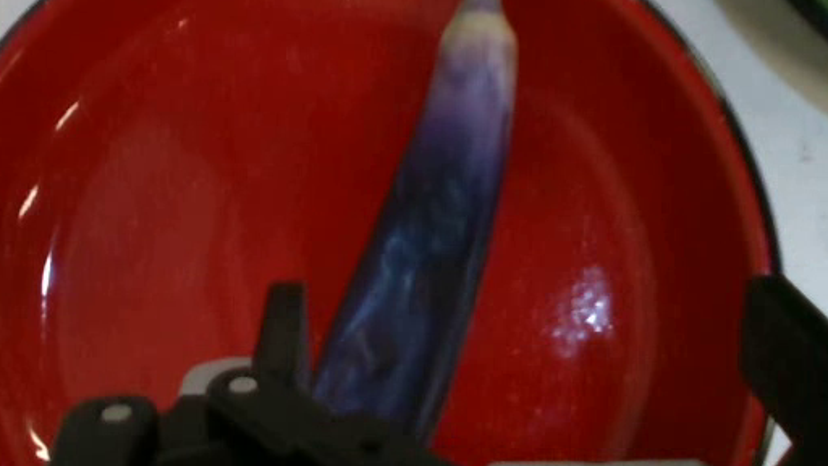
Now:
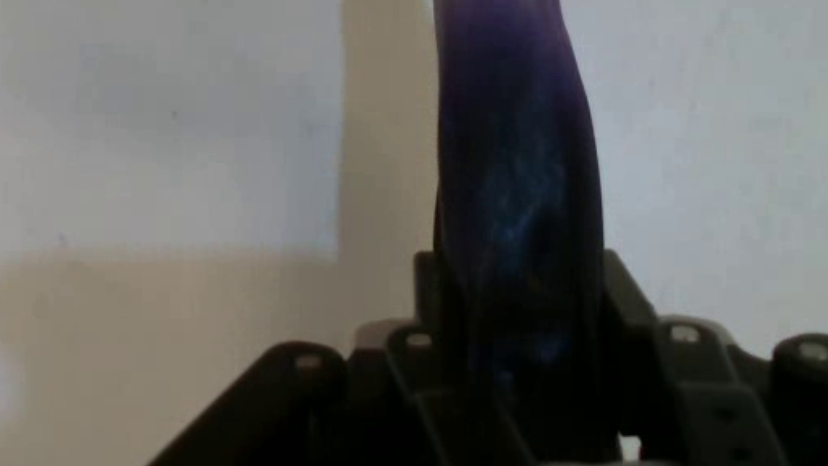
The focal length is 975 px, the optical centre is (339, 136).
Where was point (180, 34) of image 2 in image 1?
out of view
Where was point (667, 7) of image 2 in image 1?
out of view
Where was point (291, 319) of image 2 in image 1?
out of view
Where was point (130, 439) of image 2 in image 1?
out of view
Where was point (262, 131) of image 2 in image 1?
out of view
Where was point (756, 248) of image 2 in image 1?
out of view
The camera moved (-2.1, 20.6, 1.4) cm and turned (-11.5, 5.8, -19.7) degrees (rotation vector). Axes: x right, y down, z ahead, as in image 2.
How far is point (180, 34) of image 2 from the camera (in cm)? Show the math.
In image 1: out of view, so can't triangulate
Depth ≈ 27.4 cm
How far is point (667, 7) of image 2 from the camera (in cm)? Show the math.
In image 1: out of view, so can't triangulate
Depth ≈ 27.4 cm
